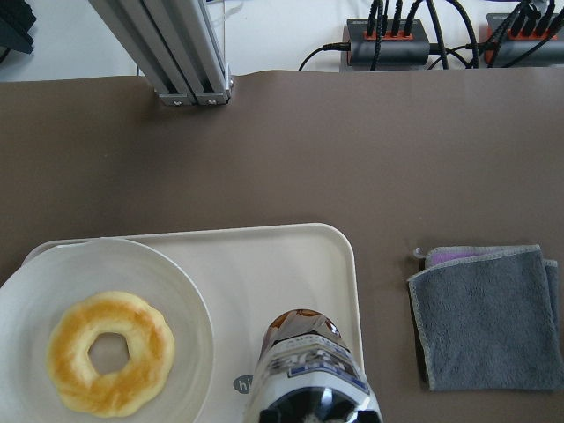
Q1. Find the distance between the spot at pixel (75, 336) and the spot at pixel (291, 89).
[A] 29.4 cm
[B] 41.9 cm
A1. A

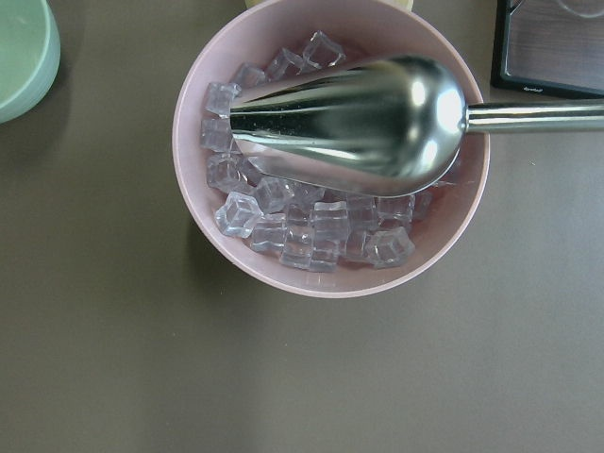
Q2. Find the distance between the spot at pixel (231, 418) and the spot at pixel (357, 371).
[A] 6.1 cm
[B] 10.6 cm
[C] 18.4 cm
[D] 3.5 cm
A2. B

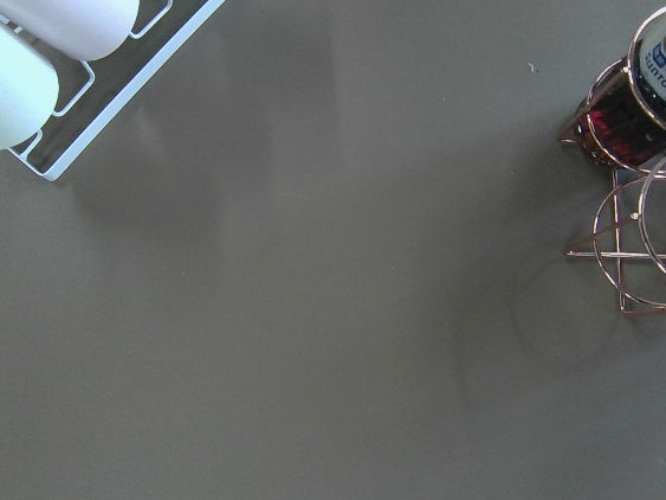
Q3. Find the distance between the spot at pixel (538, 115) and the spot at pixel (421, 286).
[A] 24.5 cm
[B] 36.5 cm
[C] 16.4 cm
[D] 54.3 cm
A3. C

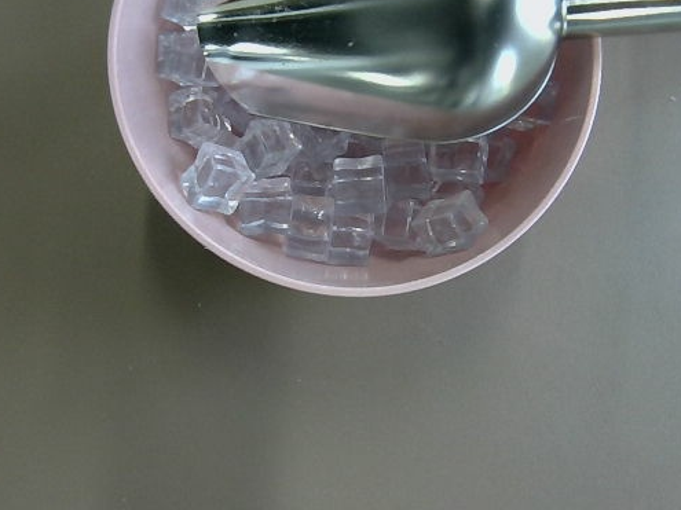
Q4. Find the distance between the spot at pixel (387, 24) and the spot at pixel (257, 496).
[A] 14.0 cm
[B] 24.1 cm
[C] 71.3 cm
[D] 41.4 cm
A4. B

